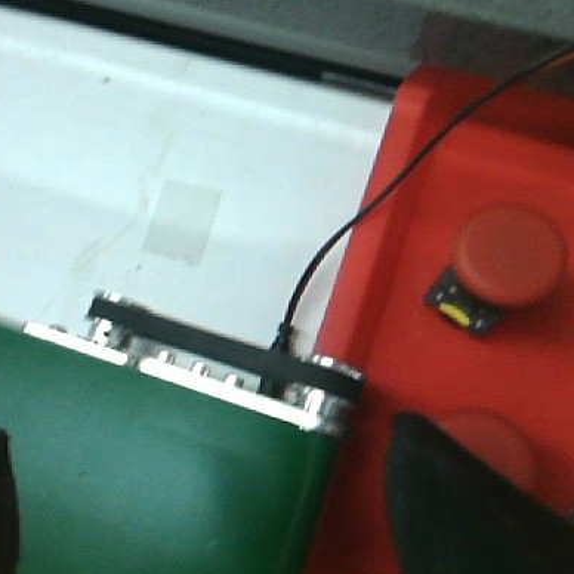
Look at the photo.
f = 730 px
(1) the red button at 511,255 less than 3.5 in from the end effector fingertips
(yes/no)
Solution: no
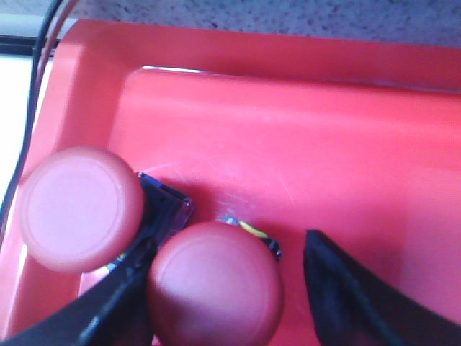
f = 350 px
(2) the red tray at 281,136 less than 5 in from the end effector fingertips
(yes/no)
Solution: yes
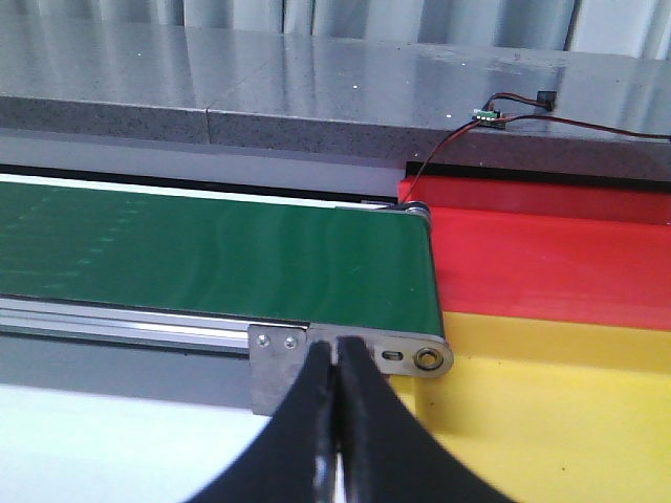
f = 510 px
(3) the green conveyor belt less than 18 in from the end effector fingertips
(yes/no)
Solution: yes
